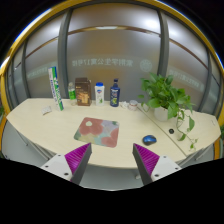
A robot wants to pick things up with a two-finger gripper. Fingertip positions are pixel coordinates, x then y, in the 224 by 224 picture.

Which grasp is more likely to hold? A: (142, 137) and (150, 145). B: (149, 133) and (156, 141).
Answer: A

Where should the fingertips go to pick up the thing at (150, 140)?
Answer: [[144, 135], [148, 146]]

